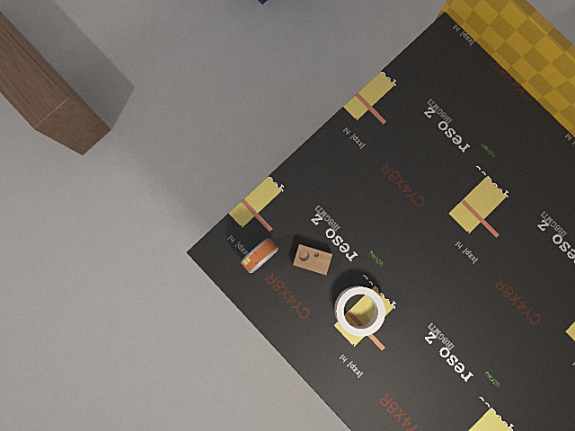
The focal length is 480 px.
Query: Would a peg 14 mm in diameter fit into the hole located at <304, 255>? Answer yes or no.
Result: Yes
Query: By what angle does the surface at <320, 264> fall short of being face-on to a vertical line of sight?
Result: 0°
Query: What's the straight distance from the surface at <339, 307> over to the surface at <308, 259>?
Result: 127 mm
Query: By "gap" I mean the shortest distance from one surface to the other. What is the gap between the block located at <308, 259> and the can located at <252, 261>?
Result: 43 mm
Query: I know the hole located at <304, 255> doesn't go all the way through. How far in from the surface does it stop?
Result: 8 mm
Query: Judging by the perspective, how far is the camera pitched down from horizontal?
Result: 84°
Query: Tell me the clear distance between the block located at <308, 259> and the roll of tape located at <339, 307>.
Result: 54 mm
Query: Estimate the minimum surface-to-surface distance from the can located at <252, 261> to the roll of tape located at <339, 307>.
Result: 173 mm
